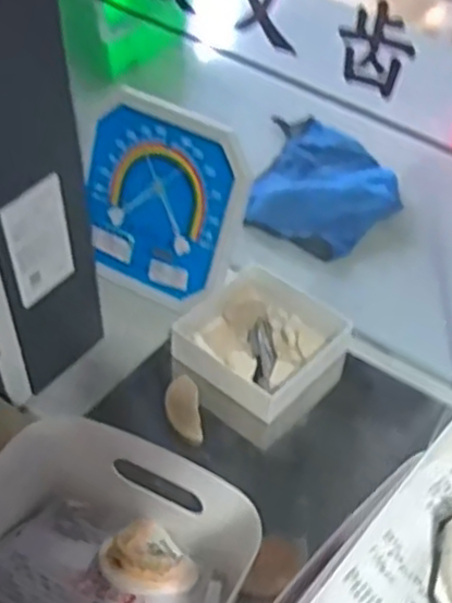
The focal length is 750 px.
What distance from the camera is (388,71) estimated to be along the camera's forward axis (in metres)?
0.63

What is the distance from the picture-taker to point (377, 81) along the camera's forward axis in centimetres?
63.8

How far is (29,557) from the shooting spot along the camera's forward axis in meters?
0.56

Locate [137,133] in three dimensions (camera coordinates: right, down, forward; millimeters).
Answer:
(-90, -165, 807)

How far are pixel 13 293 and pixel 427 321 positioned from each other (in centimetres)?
43.4

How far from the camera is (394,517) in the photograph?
1.477 feet

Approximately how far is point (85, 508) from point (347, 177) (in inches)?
21.67

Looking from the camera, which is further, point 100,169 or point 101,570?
point 100,169

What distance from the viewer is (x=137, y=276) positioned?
0.81 metres

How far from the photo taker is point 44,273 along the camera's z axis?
0.65 meters

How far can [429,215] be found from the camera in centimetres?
93.0

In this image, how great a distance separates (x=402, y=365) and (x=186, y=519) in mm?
292

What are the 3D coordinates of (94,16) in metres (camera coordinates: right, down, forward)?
(-0.176, -0.368, 1.088)

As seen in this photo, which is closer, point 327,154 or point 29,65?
point 29,65

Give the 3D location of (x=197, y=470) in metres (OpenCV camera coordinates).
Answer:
(-0.022, 0.131, 0.566)

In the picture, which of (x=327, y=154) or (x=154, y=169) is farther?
(x=327, y=154)

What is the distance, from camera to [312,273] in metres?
0.85

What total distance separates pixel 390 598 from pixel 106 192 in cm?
54.9

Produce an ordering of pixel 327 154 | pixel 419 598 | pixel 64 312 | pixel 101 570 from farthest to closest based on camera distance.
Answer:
pixel 327 154, pixel 64 312, pixel 101 570, pixel 419 598

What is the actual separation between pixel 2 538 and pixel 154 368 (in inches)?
9.63

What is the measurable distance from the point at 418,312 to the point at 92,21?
1.977ft

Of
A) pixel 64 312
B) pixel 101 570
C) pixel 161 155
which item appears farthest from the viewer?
pixel 161 155

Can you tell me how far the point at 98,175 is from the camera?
0.83 metres
